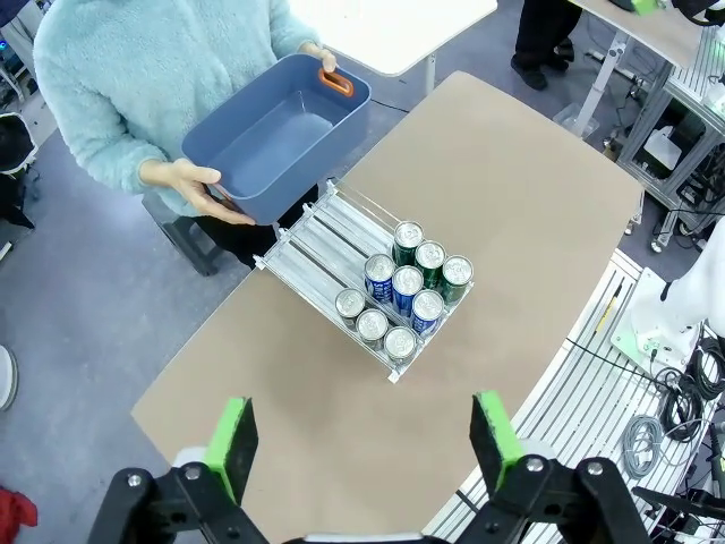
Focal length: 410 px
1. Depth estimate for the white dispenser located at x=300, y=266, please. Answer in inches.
32.7 in
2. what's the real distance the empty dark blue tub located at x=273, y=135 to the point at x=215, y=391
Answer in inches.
19.8 in
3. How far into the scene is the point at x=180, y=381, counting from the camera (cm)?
76.7 cm
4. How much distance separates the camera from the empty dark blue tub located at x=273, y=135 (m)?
0.678 m
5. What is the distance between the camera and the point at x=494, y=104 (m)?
0.959 m
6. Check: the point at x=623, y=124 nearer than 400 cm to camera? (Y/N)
Y
